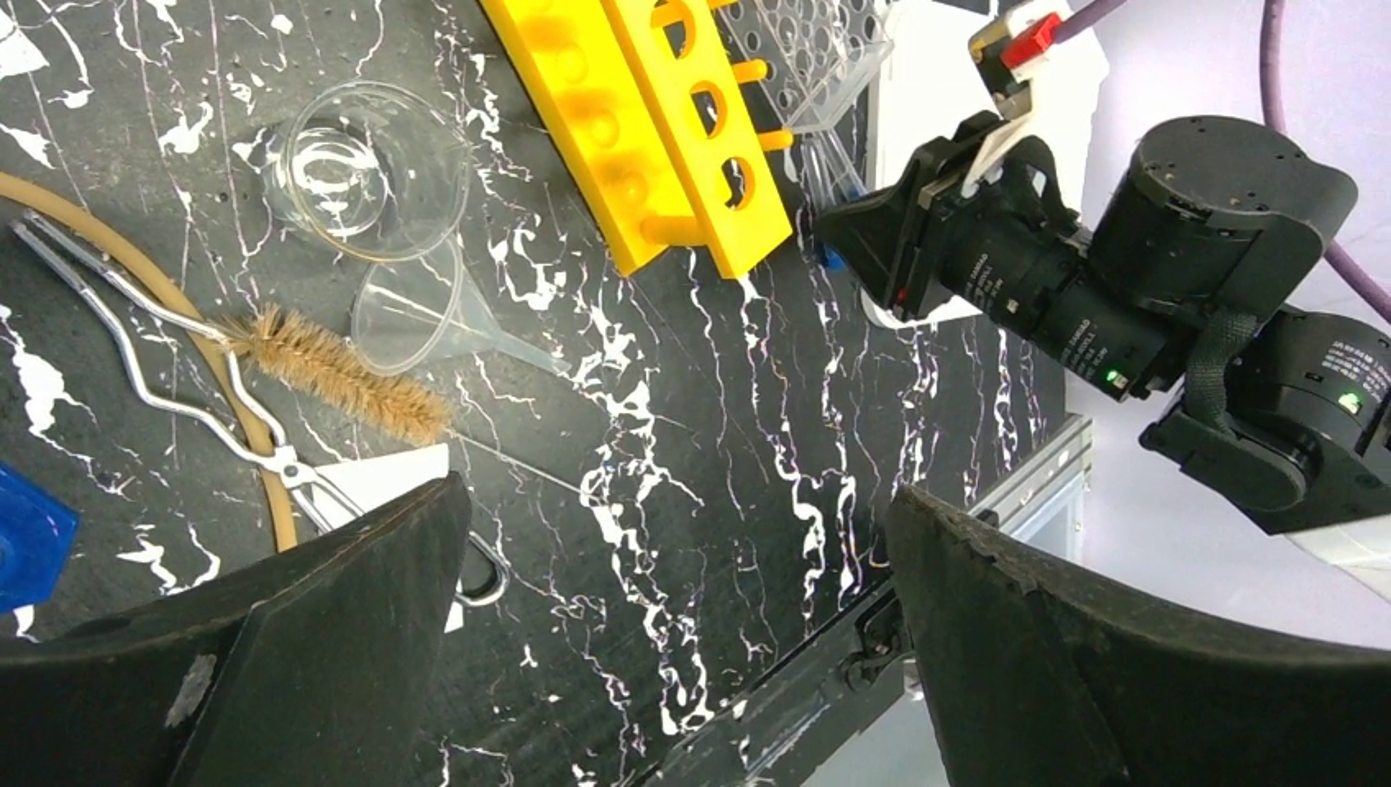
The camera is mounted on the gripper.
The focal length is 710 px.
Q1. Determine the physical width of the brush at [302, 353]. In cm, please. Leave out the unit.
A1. 2.2

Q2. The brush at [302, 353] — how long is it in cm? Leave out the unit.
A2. 8.8

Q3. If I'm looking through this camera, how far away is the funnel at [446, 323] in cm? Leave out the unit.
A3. 28.5

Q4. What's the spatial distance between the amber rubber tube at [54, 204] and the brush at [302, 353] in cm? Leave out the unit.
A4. 8.6

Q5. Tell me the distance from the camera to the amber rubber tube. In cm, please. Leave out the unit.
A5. 22.9

